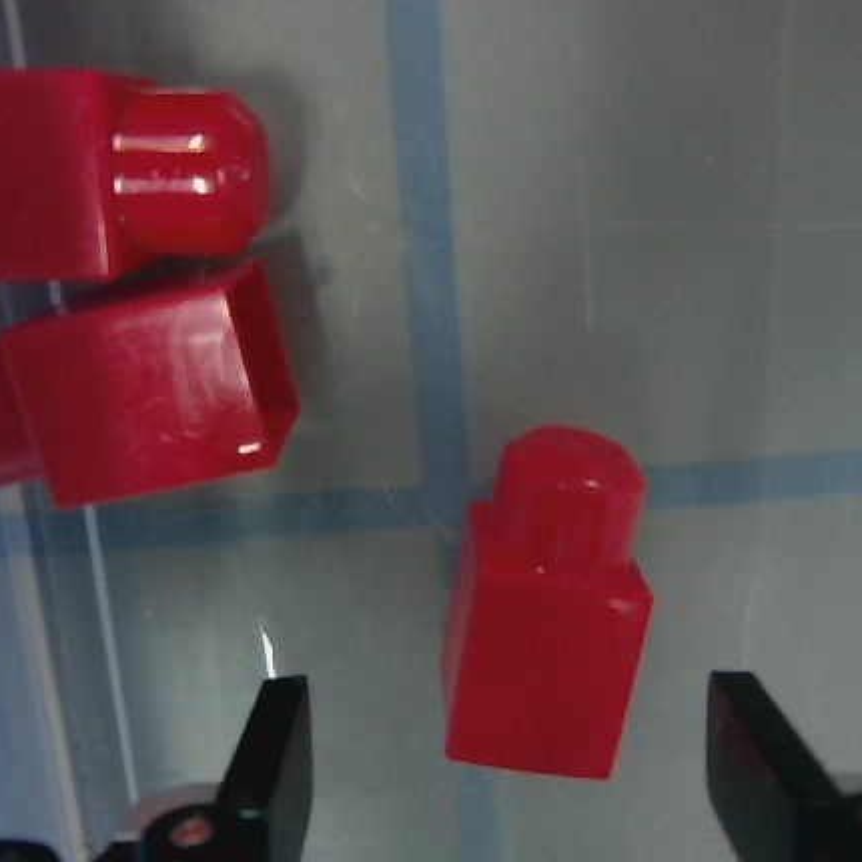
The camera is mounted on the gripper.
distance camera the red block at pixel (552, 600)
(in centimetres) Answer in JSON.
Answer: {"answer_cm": 15.6}
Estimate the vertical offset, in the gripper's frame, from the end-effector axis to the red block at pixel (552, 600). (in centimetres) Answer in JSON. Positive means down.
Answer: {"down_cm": -2.1}
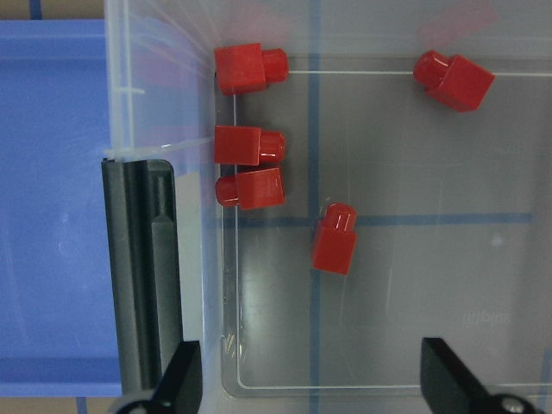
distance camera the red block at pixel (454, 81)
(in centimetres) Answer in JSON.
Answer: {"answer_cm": 31.7}
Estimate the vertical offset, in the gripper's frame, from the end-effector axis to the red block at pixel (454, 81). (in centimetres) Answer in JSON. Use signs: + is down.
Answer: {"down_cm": -14.0}
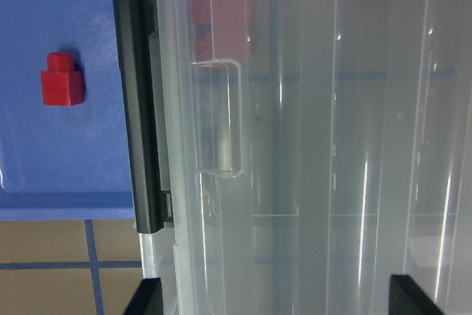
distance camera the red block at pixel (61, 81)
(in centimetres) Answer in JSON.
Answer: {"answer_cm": 39.5}
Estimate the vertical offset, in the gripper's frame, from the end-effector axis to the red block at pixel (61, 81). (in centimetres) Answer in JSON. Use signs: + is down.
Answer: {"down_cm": -10.4}
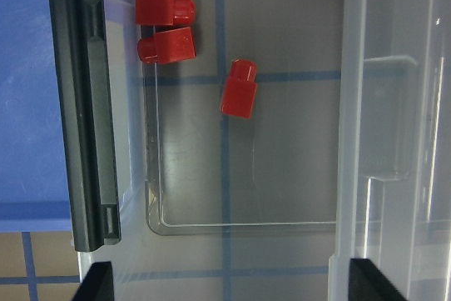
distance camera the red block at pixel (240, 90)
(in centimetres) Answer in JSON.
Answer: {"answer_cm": 38.5}
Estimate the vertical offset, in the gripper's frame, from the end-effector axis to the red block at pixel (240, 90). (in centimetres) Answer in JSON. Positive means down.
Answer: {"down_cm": -7.1}
